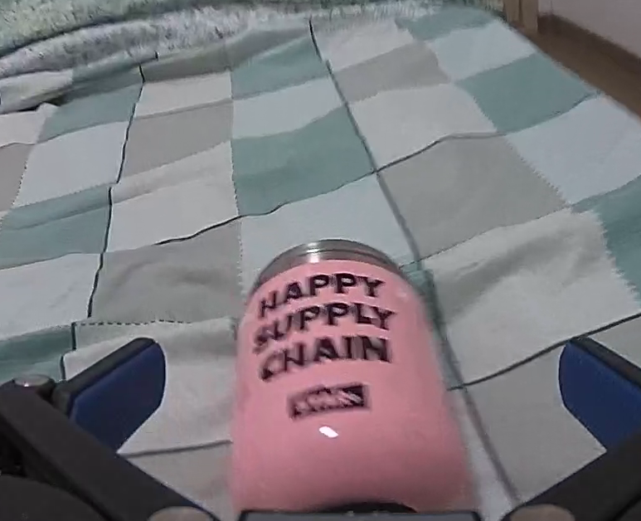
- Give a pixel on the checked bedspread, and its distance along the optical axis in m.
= (x=218, y=167), 0.454 m
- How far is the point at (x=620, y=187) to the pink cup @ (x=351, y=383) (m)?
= 0.232
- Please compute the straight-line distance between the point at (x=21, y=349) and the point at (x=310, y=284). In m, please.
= 0.185
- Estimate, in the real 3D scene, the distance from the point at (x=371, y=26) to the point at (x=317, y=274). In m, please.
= 0.478
